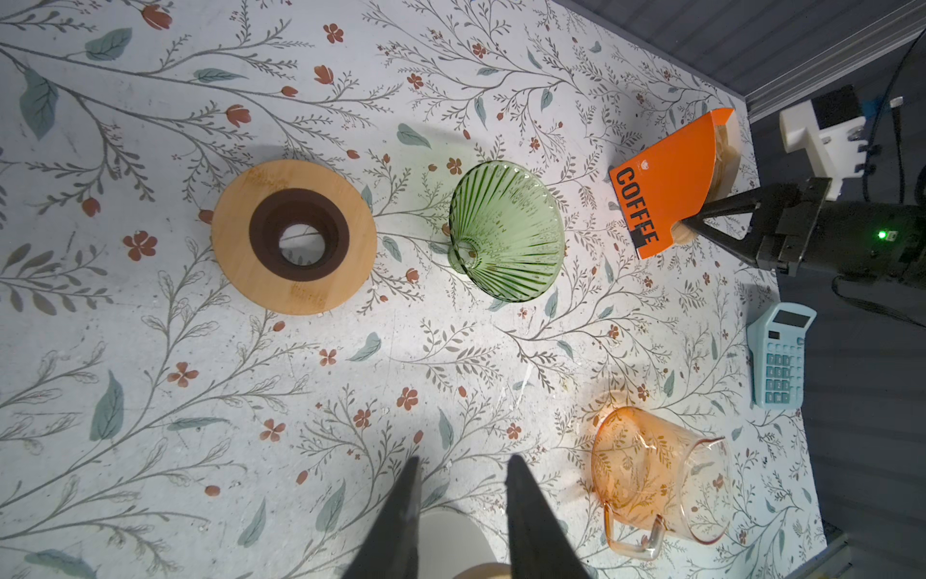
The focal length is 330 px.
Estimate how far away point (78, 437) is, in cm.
17.9
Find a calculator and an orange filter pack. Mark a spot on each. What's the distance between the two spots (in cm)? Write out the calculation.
Calculator: pixel (776, 332), depth ≈ 47.7 cm
Orange filter pack: pixel (683, 172), depth ≈ 34.3 cm
Gap across the image ≈ 28.8 cm
Depth gap = 47.7 − 34.3 = 13.4 cm
Distance = √(gap across the image² + depth gap²) = √(28.8² + 13.4²) = 31.8 cm
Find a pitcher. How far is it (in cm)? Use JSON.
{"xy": [660, 469], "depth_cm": 29.4}
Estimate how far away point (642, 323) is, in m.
0.393
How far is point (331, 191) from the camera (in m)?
0.231
